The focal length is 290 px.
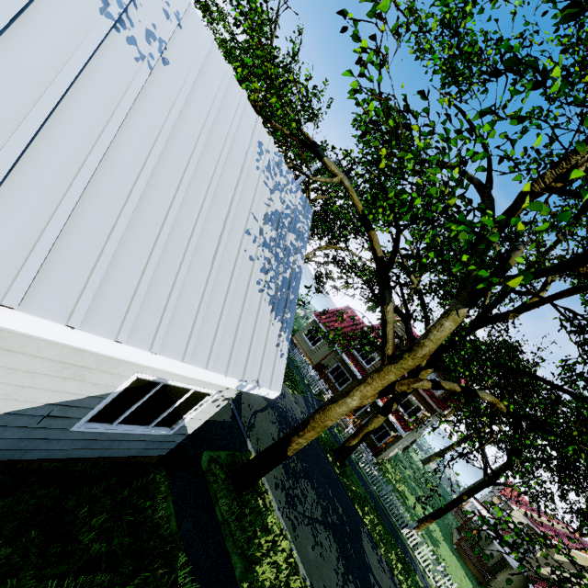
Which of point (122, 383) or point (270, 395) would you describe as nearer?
point (122, 383)

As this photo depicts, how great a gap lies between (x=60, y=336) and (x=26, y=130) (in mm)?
1822

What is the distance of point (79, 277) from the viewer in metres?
2.87

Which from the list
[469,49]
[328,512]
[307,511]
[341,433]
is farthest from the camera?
[341,433]

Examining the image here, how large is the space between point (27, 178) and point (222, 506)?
310 inches

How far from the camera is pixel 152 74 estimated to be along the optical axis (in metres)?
3.67

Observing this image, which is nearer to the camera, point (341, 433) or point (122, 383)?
point (122, 383)

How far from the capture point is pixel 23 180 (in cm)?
251

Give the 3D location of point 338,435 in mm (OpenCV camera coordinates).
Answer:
(3010, 9588, 19859)

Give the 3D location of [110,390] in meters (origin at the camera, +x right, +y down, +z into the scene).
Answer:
(-2.69, 1.41, 4.31)

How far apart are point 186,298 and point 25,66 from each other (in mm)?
2651

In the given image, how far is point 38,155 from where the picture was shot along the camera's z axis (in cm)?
260

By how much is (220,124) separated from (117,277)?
122 inches

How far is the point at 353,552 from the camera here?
36.7ft

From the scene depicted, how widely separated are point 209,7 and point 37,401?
3363 cm

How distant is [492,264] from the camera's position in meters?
3.54

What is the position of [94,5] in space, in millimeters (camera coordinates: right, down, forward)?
(-2084, -3014, 3066)

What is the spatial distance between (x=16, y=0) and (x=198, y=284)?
3079 millimetres

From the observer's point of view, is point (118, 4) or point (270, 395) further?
point (270, 395)

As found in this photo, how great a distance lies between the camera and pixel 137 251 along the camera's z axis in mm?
3416

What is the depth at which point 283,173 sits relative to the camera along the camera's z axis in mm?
6621

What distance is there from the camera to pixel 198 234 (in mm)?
4215

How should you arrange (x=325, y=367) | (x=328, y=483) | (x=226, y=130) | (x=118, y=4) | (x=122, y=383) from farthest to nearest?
(x=325, y=367)
(x=328, y=483)
(x=226, y=130)
(x=122, y=383)
(x=118, y=4)
